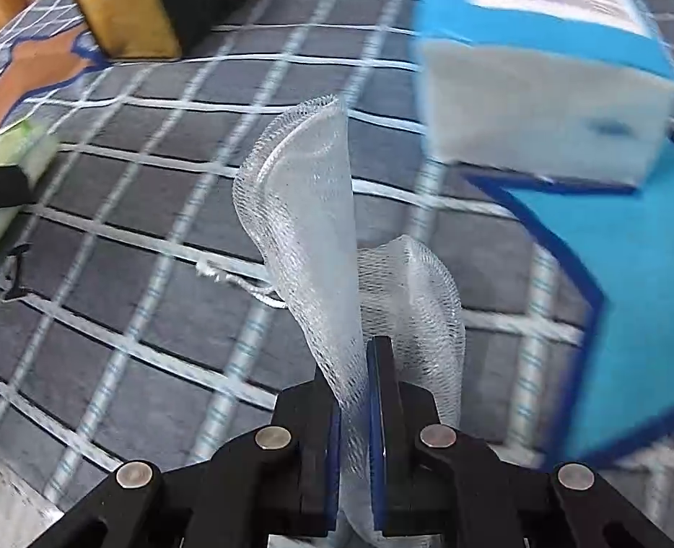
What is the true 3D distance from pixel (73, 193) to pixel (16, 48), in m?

0.276 metres

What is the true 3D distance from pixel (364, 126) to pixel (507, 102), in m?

0.065 metres

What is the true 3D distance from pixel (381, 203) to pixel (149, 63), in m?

0.182 metres

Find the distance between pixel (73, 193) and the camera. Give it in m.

0.182 metres

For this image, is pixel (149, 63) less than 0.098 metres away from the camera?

No

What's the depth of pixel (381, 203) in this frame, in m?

0.153 metres

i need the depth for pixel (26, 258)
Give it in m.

0.167 metres

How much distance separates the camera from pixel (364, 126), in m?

0.175 metres

